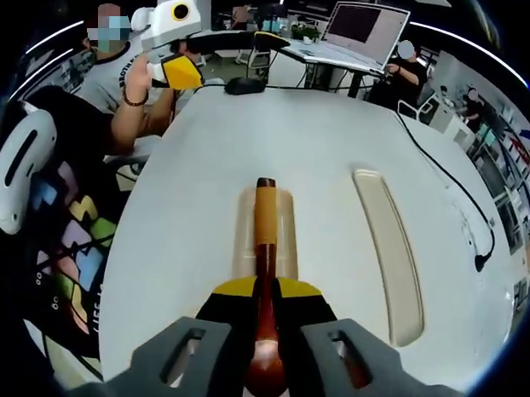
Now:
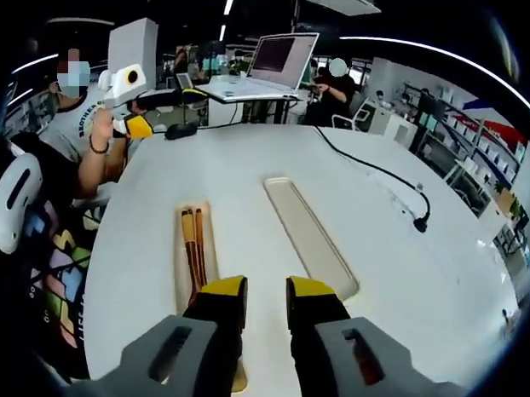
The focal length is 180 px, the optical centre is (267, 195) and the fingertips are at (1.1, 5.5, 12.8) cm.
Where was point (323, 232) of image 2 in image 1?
[408, 250]
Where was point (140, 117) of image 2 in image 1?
[185, 59]
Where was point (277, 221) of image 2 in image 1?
[365, 226]
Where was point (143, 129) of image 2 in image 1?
[190, 76]
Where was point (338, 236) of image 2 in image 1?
[421, 261]
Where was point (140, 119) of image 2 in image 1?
[185, 62]
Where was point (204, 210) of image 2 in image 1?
[281, 192]
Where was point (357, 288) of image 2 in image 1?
[422, 329]
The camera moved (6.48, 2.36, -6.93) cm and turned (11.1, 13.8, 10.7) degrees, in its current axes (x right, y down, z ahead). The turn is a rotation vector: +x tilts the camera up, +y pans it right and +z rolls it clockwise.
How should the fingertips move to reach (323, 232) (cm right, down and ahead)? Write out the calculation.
Match in image 1: (408, 250)
Lens distortion: too large to triangulate
Estimated depth ≈ 25.5 cm
Right of the camera ≈ 8.2 cm
Down from the camera ≈ 5.4 cm
From the fingertips = (right, down, depth) - fingertips = (8.2, 5.4, 25.5) - (1.1, 5.5, 12.8) = (7.1, -0.1, 12.7) cm
Would the fingertips close on that exact spot? no
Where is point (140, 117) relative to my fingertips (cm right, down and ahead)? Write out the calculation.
Match in image 1: (185, 59)
Lens distortion: too large to triangulate
Estimated depth ≈ 17.9 cm
Right of the camera ≈ -17.1 cm
Down from the camera ≈ -10.5 cm
From the fingertips = (right, down, depth) - fingertips = (-17.1, -10.5, 17.9) - (1.1, 5.5, 12.8) = (-18.2, -16.0, 5.1) cm
Would the fingertips close on that exact spot? no
